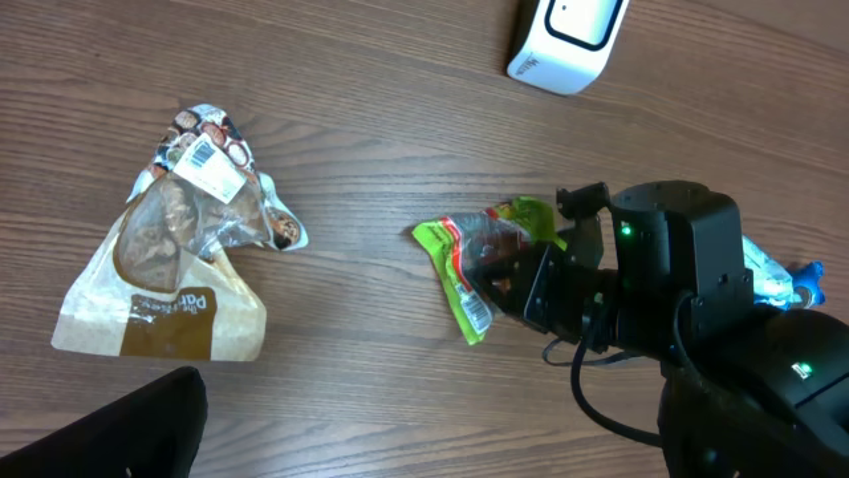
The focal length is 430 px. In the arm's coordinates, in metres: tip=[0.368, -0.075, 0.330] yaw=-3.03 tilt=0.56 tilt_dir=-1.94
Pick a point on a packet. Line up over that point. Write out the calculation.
Packet: at (161, 300)
Spot straight below the gripper: (328, 286)
Offset right in the image ≈ -0.135 m
Offset up in the image ≈ -0.008 m
Image right, in the arm's axes = (cos(yaw), sin(yaw)) = (cos(-3.03), sin(-3.03)) = (-0.994, -0.111)
Image up, in the arm's axes = (-sin(yaw), cos(yaw)) = (0.111, -0.994)
Move = offset right * image right + offset up * image up = -0.135 * (-0.994, -0.111) + (-0.008) * (0.111, -0.994) = (0.133, 0.023) m
Target = tip + move = (0.368, -0.075) + (0.133, 0.023) = (0.501, -0.052) m
Length of the move = sqrt(0.133^2 + 0.023^2) = 0.135 m
Already lined up (within 0.02 m)? 0.135 >= 0.02, so no
